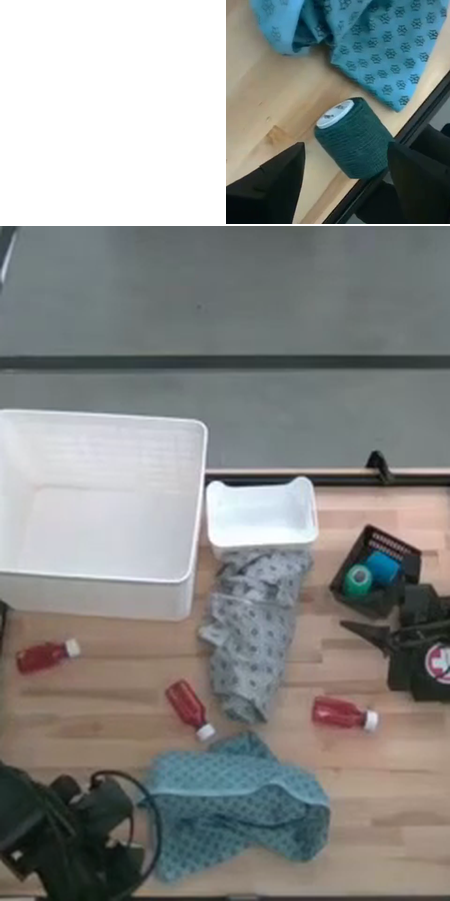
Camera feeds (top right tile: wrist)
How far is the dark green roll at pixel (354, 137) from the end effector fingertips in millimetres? The dark green roll at pixel (354, 137) is 34 millimeters away.
